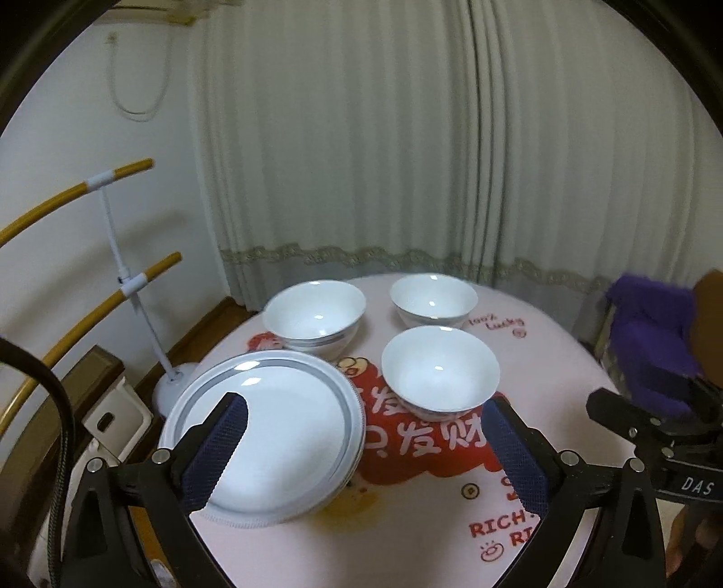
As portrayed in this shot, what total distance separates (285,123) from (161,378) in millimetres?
1436

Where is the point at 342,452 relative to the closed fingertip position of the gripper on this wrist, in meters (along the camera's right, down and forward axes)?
(-0.017, 0.092, 0.116)

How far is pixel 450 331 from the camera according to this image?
351mm

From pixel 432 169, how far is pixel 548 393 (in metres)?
1.039

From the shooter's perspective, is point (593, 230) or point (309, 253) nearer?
point (593, 230)

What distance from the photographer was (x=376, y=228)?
4.318ft

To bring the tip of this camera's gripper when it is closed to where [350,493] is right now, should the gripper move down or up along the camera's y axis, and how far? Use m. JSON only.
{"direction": "down", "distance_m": 0.140}

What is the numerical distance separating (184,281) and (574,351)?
1.872m

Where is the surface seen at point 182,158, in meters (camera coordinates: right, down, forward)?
(-1.070, -0.941, 1.280)

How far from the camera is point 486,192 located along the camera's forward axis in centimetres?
101.5

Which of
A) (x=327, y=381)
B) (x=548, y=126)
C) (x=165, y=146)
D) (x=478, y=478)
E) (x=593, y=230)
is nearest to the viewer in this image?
(x=478, y=478)

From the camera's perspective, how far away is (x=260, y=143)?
1188mm

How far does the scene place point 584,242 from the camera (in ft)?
3.327

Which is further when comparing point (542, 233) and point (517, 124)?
point (542, 233)

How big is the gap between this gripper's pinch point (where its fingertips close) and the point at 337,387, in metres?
0.189

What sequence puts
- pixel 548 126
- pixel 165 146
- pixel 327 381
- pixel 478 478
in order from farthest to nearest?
pixel 165 146 → pixel 548 126 → pixel 327 381 → pixel 478 478

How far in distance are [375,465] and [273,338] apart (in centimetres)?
25.0

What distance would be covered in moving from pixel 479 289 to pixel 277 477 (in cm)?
49.5

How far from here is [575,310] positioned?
1.222 meters

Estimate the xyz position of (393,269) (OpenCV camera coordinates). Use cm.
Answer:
(15.7, -23.3, 141.5)

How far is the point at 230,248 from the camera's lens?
5.254 ft

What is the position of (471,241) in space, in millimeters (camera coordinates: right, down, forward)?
(479, -328, 1171)

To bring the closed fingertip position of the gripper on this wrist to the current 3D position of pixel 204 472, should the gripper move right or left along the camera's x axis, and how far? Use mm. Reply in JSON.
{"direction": "left", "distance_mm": 47}

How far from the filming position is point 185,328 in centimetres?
158.4

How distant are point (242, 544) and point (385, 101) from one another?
4.429 feet

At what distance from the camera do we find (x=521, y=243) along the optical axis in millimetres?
1146

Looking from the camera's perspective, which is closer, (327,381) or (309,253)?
(327,381)
